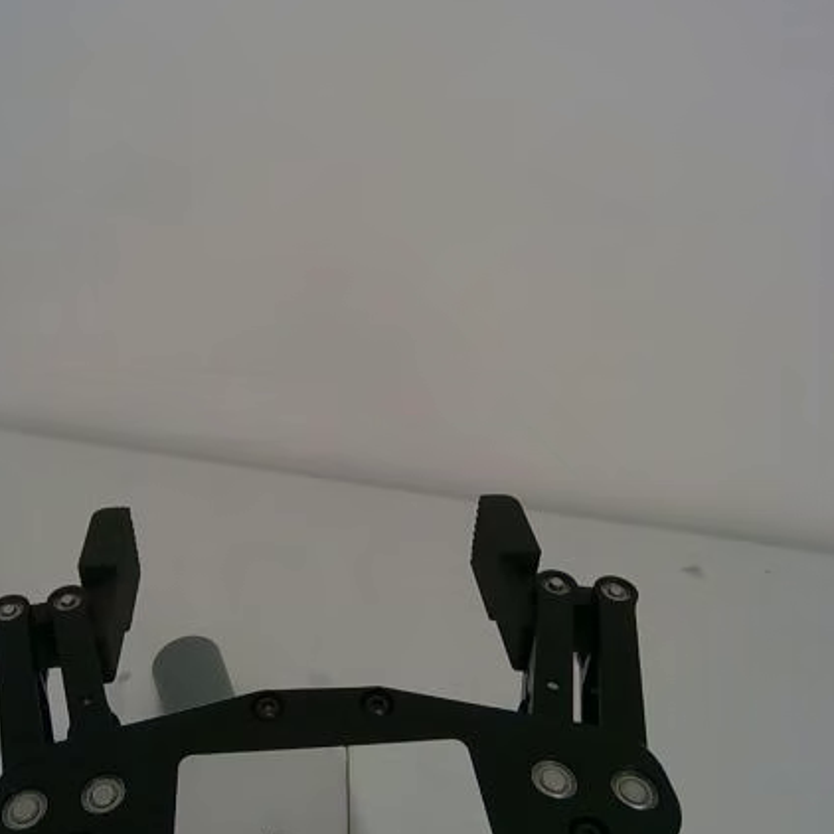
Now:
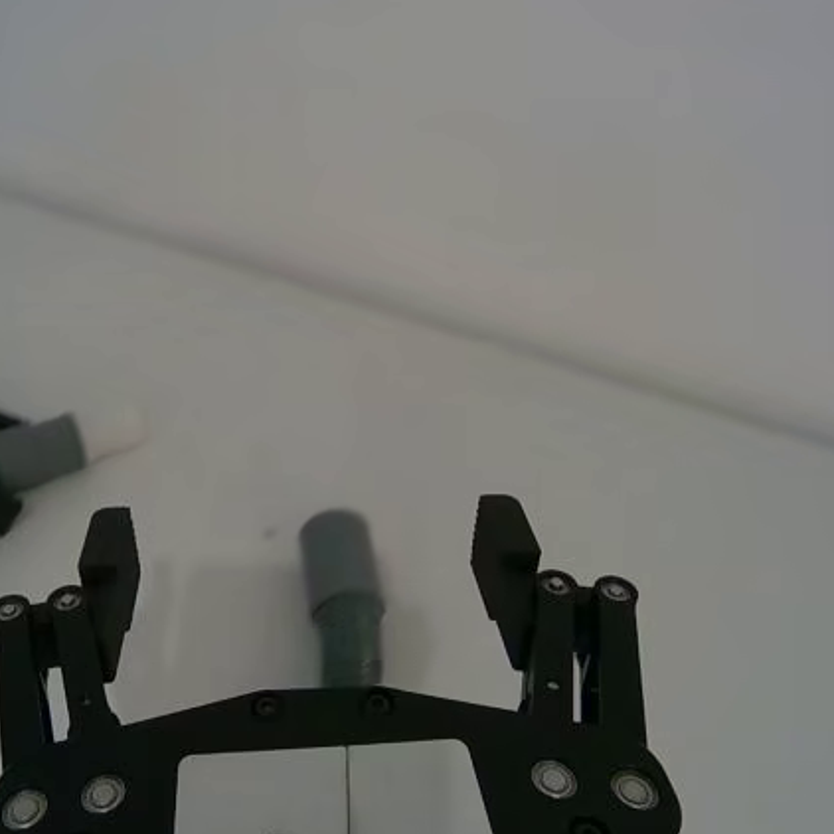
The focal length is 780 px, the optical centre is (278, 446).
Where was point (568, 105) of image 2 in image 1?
[337, 262]
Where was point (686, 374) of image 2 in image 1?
[474, 480]
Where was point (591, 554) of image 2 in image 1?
[419, 643]
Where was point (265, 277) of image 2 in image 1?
[89, 434]
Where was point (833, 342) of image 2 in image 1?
[580, 438]
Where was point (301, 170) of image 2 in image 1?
[114, 333]
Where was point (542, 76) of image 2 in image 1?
[313, 239]
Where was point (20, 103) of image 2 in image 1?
out of view
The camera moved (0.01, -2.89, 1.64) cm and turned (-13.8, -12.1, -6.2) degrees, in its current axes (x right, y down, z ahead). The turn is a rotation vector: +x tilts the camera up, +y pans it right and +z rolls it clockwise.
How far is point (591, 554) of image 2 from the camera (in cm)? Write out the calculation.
Same point in image 1: (419, 643)
Lens distortion: small
With the camera's turn undone = (419, 643) rotated by (13.8, 12.1, 6.2) degrees = (578, 480)
Parallax in y = 480 - 554 = -74 px
Pixels from centre = 480 - 446 = 34 px
Depth = (focal length * move down - pixels from centre * move ahead) / parallax = (780 * (-2.89) - 34 * 1.64) / (-74) = (-2254.2 - 55.76) / (-74) = -2309.96 / (-74) = 31.2 cm
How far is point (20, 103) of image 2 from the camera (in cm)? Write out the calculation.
Same point in image 1: out of view, so can't triangulate
Depth ~ 44.4 cm
